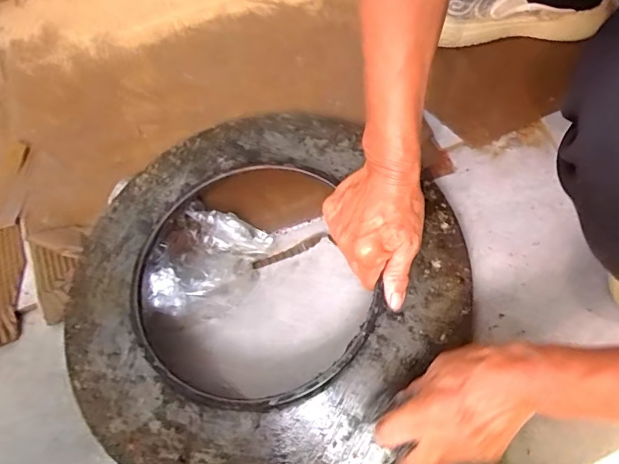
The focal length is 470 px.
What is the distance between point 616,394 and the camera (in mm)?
253

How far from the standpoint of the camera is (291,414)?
383mm

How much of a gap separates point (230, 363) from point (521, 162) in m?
0.36

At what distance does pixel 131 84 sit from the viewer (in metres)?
0.60

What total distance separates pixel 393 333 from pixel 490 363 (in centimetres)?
9.4

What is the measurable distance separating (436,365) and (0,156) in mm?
523

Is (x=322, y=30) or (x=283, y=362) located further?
(x=322, y=30)

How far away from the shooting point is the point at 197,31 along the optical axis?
61.5 centimetres

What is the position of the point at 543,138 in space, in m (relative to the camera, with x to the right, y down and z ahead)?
(0.256, -0.104, 0.476)

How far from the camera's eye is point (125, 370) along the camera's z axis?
43.5 centimetres

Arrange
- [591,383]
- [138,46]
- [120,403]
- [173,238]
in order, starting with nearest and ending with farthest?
[591,383] < [120,403] < [173,238] < [138,46]

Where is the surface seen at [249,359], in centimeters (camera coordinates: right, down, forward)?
(-5.4, 12.3, 46.5)

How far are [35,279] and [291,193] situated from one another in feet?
0.87

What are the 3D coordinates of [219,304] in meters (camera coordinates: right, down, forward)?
(-0.084, 0.072, 0.484)

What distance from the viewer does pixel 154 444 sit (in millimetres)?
415

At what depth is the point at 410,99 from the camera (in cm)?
35.1

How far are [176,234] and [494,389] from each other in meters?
0.33

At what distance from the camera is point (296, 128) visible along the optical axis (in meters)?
0.50

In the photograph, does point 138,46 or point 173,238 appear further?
point 138,46

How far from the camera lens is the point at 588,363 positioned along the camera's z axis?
0.27 m

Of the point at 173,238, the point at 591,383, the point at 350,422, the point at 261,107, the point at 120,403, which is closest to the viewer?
the point at 591,383

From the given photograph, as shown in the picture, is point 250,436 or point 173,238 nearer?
point 250,436

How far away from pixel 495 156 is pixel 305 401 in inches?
12.52
